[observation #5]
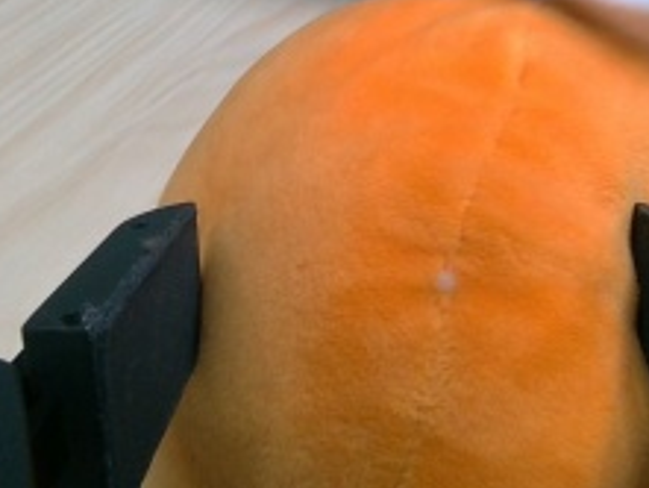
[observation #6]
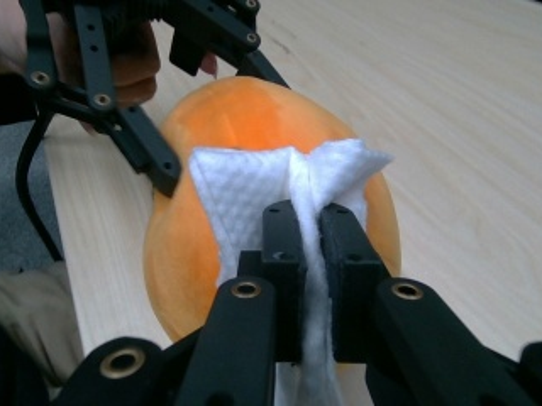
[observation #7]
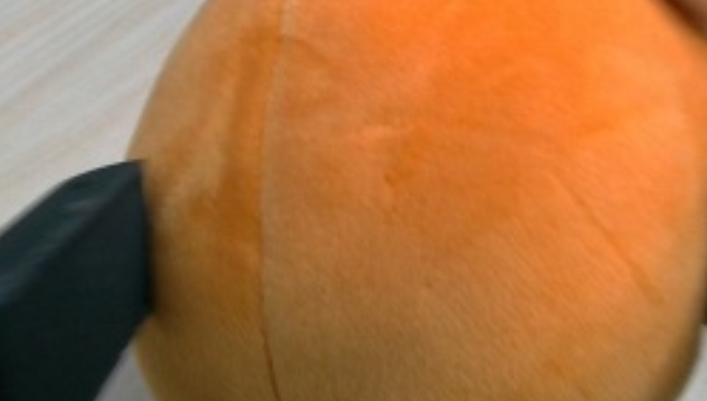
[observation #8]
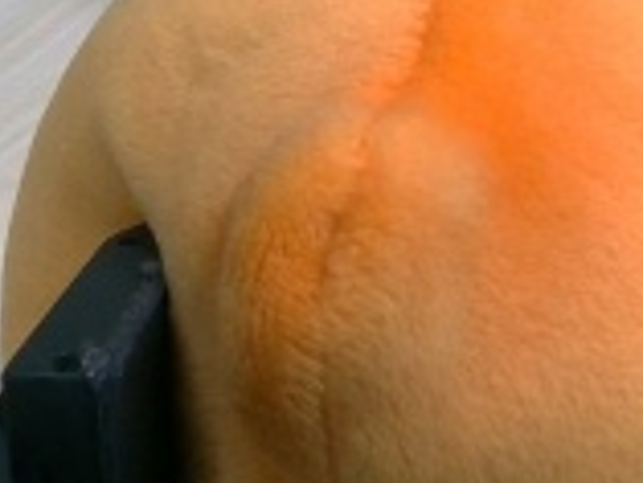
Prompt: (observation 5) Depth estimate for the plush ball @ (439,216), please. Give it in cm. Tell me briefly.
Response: Around 7.9 cm.

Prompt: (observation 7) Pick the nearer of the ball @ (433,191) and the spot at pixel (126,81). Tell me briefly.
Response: The closer one is the ball @ (433,191).

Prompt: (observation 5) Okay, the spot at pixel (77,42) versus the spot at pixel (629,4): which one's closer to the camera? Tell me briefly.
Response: That would be the spot at pixel (629,4).

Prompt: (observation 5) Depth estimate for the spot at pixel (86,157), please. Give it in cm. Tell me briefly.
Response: The camera is 21.4 cm from the spot at pixel (86,157).

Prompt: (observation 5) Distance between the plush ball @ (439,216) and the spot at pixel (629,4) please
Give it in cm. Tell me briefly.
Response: About 5.1 cm, straight-line.

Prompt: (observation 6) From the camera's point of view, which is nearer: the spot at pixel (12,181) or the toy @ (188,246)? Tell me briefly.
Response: The toy @ (188,246) sits closer.

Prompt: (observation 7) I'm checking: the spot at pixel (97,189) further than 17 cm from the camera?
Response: no

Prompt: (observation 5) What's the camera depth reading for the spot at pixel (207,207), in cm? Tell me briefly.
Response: 9.6 cm from the camera.

